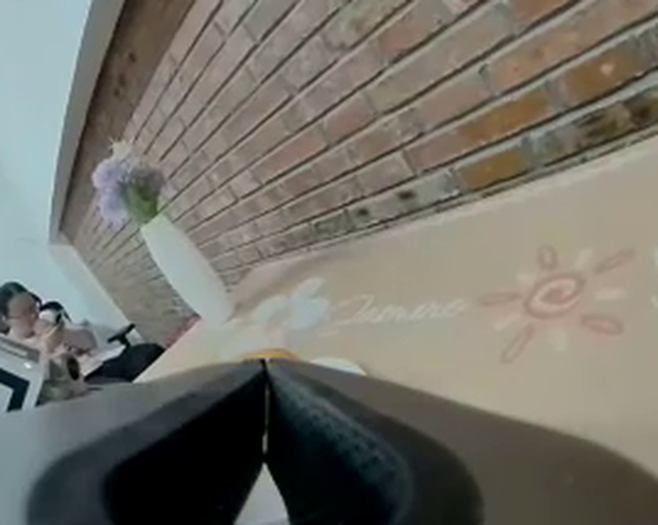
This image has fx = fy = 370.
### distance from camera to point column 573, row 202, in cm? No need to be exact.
32 cm.

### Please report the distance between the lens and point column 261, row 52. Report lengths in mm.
612 mm.

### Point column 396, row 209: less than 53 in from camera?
Yes.

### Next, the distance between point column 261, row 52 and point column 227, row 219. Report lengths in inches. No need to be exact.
21 in.

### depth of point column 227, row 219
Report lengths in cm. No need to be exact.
105 cm.

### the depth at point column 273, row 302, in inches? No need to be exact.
23 in.

